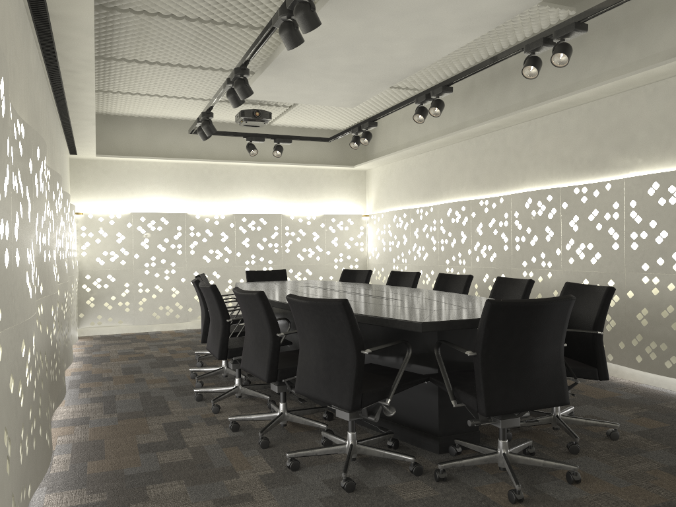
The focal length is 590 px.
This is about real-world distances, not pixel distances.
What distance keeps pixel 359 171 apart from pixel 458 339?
5494 millimetres

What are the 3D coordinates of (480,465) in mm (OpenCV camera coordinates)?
(618, 922, 2543)

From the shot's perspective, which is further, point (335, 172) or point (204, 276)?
point (335, 172)

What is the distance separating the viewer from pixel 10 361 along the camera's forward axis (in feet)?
5.04

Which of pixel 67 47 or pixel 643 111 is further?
pixel 643 111

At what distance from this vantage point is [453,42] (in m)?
3.43

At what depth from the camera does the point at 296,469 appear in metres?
2.51

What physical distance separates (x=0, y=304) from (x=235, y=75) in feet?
8.07

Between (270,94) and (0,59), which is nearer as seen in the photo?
(0,59)

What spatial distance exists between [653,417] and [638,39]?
98.5 inches

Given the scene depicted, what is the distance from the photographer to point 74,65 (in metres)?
3.33

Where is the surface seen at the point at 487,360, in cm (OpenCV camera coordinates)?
(57, 41, 223)

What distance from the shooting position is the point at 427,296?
3.57 meters

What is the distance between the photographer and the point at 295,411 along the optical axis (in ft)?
10.2

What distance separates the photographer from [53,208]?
10.4 feet

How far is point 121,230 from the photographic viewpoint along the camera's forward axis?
22.0ft

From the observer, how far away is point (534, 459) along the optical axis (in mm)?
2376

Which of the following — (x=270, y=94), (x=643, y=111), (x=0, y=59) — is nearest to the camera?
(x=0, y=59)

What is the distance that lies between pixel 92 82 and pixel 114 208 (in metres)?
3.36

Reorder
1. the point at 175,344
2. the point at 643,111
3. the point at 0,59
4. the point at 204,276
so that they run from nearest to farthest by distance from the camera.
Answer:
the point at 0,59
the point at 643,111
the point at 204,276
the point at 175,344

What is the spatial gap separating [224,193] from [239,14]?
364cm

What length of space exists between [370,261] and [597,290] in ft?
16.2

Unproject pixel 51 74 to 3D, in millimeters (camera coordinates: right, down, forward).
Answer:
(-1719, -1070, 3509)
